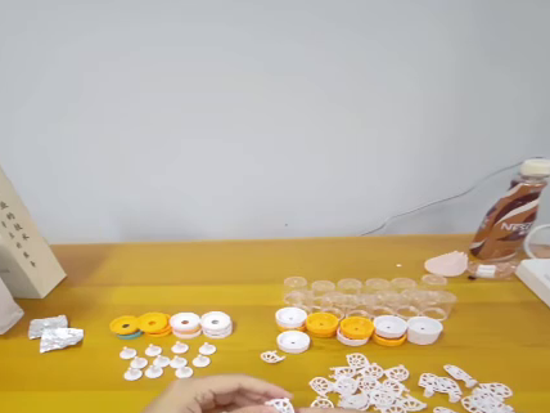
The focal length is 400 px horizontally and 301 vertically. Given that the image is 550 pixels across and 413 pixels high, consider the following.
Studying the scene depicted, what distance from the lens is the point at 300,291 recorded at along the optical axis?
46.7 centimetres

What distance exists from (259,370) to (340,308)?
0.485ft

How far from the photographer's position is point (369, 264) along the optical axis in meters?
0.58

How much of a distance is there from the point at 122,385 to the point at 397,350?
283 millimetres

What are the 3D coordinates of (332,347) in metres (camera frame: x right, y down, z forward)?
(0.064, 0.189, 0.393)

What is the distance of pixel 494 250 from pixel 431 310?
182 millimetres

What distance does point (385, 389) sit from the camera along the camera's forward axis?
0.33 metres

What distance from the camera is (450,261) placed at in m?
0.56

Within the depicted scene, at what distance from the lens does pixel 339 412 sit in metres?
0.25

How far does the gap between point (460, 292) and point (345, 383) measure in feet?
0.82

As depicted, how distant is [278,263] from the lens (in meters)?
0.58

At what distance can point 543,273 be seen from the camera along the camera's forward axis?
0.50 m

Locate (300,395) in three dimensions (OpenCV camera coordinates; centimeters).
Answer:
(2.6, 21.7, 31.9)

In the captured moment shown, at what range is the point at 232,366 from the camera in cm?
36.1

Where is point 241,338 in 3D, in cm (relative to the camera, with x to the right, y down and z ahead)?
(-3.4, 18.5, 41.1)

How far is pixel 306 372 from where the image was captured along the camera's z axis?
349 mm
